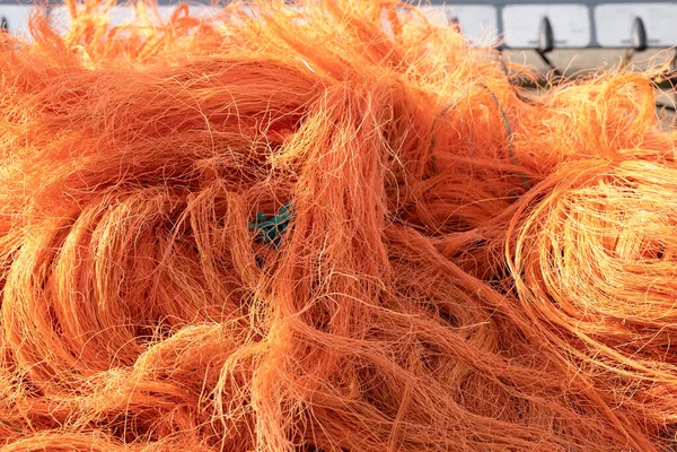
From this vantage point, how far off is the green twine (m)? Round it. Approximately 1.7 m
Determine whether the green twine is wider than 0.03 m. Yep
